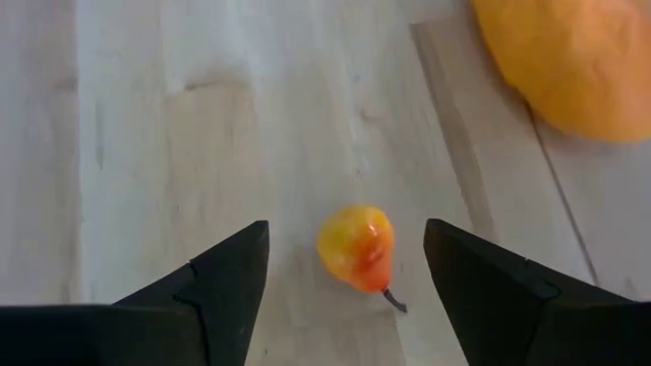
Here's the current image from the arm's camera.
| the small orange-red pear at pixel (357, 249) observed depth (inches) | 4.8 |
| 3D distance between the small orange-red pear at pixel (357, 249) and point (152, 60) (inches) | 5.7 |
| distance point (548, 105) to the pale plank table at pixel (183, 121) (inches) | 6.5 |
| estimated depth of the pale plank table at pixel (183, 121) (inches) | 6.5 |
| farther from lens, point (548, 105) or point (158, 75) | point (158, 75) |
| point (634, 277) observed depth (inches) | 5.5 |
